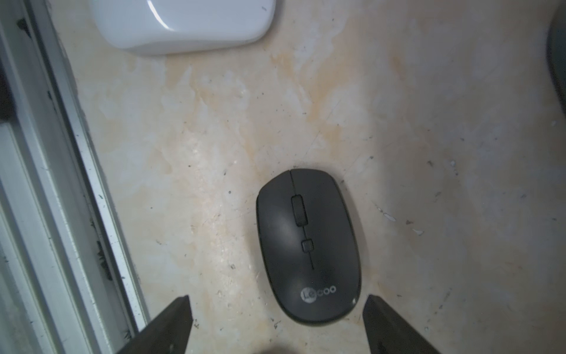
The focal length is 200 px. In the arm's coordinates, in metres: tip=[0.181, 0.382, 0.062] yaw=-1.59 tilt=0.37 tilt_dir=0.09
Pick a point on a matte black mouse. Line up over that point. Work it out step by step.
Matte black mouse: pixel (307, 240)
Where the gripper would land: (281, 275)
Offset right in the picture ≈ 0.015 m
Offset up in the picture ≈ 0.019 m
Picture right, in the arm's axes = (cos(yaw), sin(yaw)) = (cos(-1.59), sin(-1.59)) = (-0.019, -1.000)
Picture up, in the arm's axes = (-sin(yaw), cos(yaw)) = (1.000, -0.019)
Move = offset right * picture right + offset up * picture up = 0.015 * (-0.019, -1.000) + 0.019 * (1.000, -0.019) = (0.019, -0.015) m
Goal = tip + move = (0.181, 0.382) + (0.019, -0.015) = (0.200, 0.367) m
Length of the move = sqrt(0.019^2 + (-0.015)^2) = 0.024 m
Lined up to begin with (within 0.02 m)? 0.024 >= 0.02, so no
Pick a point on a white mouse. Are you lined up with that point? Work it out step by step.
White mouse: pixel (148, 27)
Where the gripper would land: (281, 275)
Offset right in the picture ≈ -0.071 m
Offset up in the picture ≈ 0.127 m
Picture right, in the arm's axes = (cos(yaw), sin(yaw)) = (cos(-1.59), sin(-1.59)) = (-0.019, -1.000)
Picture up, in the arm's axes = (-sin(yaw), cos(yaw)) = (1.000, -0.019)
Move = offset right * picture right + offset up * picture up = -0.071 * (-0.019, -1.000) + 0.127 * (1.000, -0.019) = (0.128, 0.069) m
Goal = tip + move = (0.181, 0.382) + (0.128, 0.069) = (0.309, 0.451) m
Length of the move = sqrt(0.128^2 + 0.069^2) = 0.145 m
Lined up (within 0.02 m)? 0.145 >= 0.02, so no
